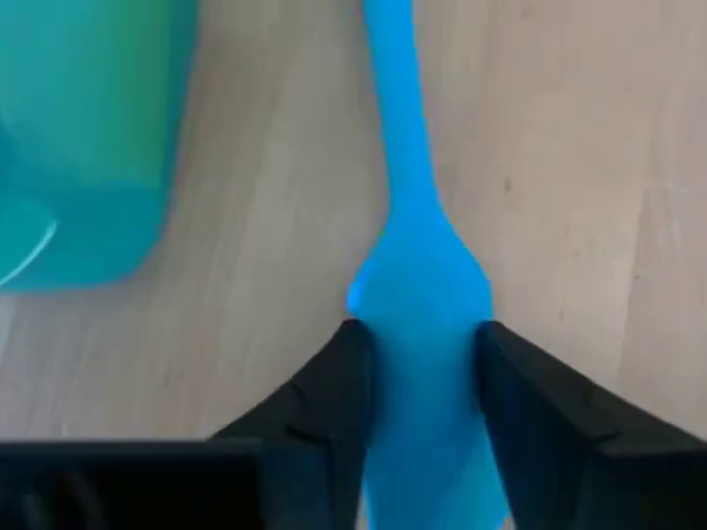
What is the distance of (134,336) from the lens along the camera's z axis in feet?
0.308

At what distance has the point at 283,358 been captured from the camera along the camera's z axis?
94 mm

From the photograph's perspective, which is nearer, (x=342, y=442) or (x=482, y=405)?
(x=342, y=442)

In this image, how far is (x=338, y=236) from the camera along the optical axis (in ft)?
0.313

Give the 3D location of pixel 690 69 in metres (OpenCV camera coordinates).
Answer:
(0.074, -0.043, 0.100)

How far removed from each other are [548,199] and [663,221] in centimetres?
2.5

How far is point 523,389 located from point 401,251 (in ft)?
0.112

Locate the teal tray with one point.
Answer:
[47, 147]

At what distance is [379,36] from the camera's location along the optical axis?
9.8 cm

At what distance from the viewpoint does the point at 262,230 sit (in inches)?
3.75

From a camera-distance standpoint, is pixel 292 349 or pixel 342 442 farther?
pixel 292 349

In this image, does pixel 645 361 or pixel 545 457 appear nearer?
pixel 545 457

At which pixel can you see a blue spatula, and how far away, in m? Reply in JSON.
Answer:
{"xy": [413, 280], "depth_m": 0.093}

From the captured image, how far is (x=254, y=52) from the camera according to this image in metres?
0.098

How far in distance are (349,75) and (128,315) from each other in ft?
0.212

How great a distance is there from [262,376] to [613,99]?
0.094 metres

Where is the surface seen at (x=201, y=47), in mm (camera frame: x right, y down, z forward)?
(-31, -44, 98)

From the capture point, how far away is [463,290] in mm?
93

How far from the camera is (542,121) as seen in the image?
9.9 centimetres
